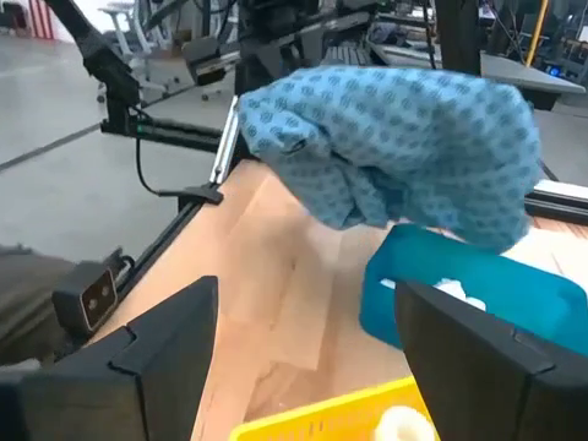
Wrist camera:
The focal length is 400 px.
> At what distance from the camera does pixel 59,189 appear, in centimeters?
214.2 centimeters
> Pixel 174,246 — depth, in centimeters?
46.3 centimeters
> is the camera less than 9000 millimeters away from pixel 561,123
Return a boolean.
true
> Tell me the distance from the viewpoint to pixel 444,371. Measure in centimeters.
8.5 centimeters
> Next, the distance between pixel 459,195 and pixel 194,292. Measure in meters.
0.291 meters
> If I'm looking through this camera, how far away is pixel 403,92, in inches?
11.7 inches
